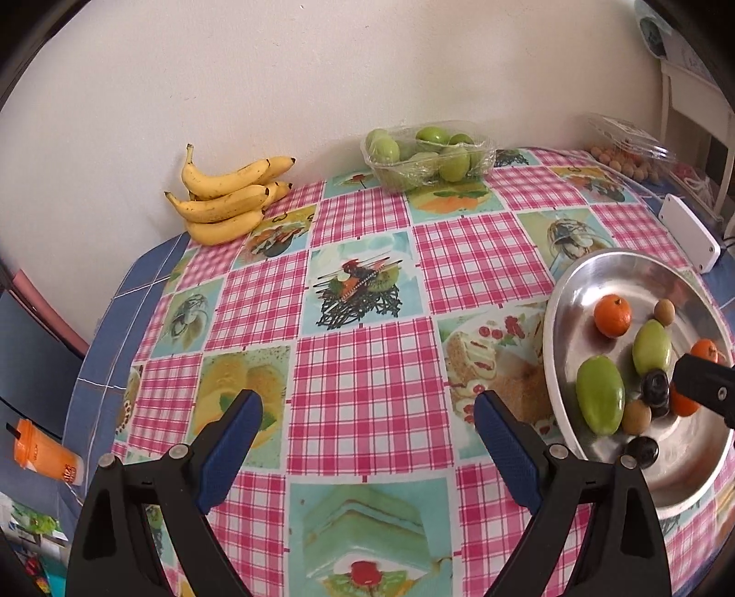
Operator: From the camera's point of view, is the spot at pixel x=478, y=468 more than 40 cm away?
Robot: No.
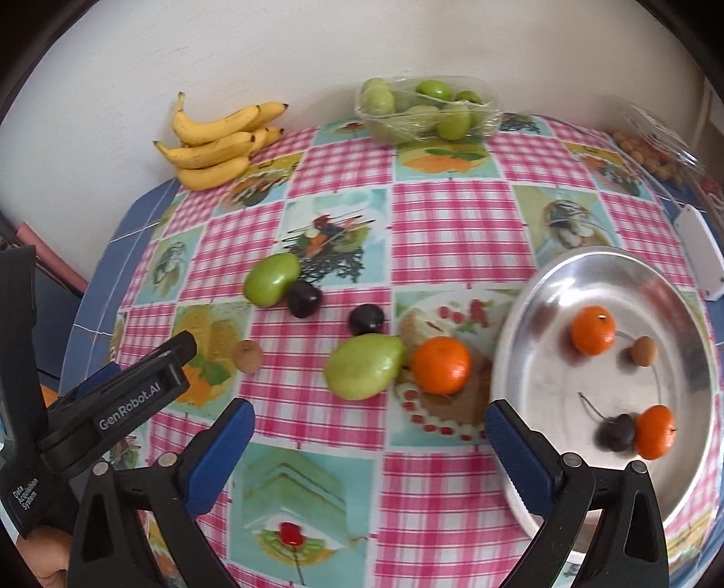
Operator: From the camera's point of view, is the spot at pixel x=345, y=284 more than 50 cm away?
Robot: No.
